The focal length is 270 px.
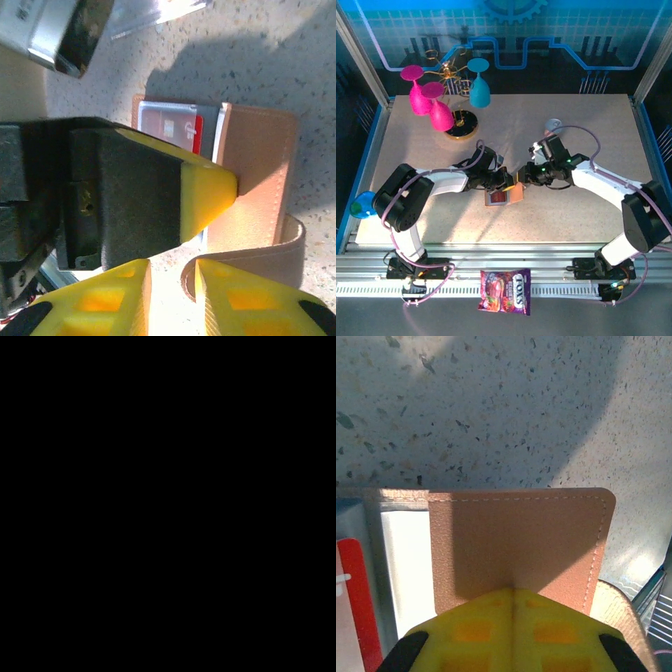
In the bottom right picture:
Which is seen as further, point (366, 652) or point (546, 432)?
point (546, 432)

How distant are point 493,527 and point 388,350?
0.059 meters

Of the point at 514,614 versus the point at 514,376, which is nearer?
the point at 514,614

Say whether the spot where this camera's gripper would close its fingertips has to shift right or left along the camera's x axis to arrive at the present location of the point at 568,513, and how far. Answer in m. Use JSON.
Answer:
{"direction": "right", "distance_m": 0.017}

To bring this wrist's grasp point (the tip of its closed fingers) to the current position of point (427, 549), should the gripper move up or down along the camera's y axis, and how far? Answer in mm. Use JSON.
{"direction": "up", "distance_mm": 20}

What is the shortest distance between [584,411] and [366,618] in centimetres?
15.1

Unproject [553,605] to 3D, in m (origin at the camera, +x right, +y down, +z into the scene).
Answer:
(0.014, 0.028, 0.076)

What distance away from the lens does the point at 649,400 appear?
0.239 metres

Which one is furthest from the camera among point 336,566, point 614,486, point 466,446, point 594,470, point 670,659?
point 670,659

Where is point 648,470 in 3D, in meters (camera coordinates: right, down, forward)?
(0.160, -0.037, 0.297)

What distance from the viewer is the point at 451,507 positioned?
77 mm

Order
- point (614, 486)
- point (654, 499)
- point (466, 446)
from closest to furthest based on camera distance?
point (466, 446), point (614, 486), point (654, 499)

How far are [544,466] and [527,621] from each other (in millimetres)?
97

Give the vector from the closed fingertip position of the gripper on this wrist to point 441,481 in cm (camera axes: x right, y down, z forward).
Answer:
(-2.7, -4.2, 1.0)

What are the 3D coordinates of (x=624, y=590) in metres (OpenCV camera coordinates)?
(0.166, 0.120, 0.372)

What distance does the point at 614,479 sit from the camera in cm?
23.1

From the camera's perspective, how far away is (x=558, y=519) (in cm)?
8.5

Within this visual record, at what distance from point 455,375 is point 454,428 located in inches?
0.70

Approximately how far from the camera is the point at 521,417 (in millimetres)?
125

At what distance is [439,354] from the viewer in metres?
0.088

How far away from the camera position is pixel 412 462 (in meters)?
0.092

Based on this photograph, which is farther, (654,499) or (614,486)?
(654,499)

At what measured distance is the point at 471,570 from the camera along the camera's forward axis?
0.280 feet

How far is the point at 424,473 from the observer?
0.097 m

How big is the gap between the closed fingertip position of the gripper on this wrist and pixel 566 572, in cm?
2.1

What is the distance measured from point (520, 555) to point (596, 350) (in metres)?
0.134

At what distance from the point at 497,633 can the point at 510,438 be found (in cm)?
8.5
